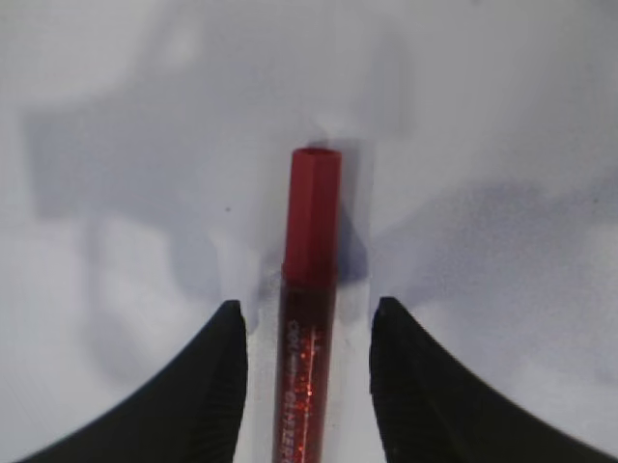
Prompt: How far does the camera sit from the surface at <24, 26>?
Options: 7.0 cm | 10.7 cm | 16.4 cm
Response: 10.7 cm

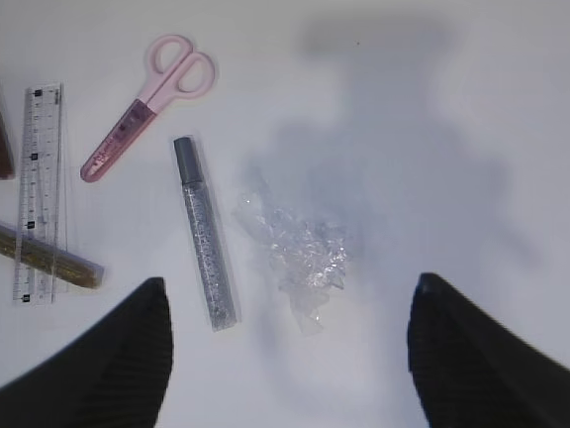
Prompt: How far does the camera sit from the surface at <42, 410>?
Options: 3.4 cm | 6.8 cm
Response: 6.8 cm

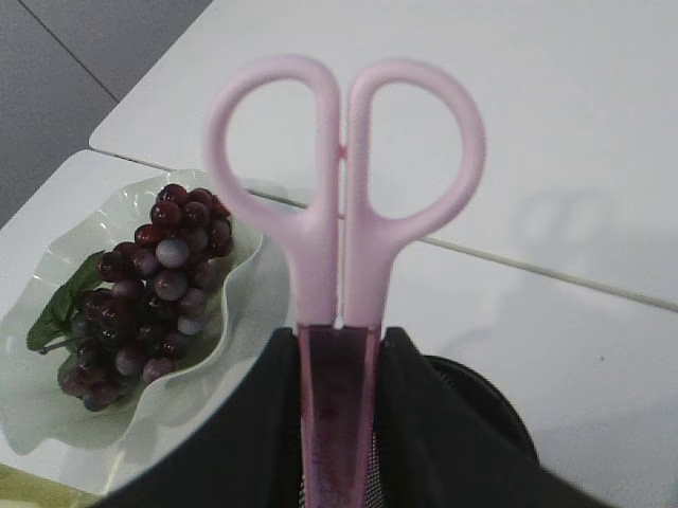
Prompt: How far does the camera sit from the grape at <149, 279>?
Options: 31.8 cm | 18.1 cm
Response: 31.8 cm

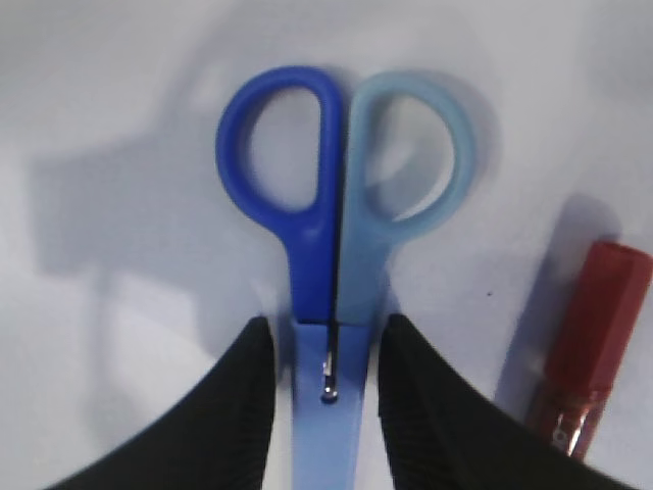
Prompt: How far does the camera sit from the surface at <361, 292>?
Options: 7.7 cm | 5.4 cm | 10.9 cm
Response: 10.9 cm

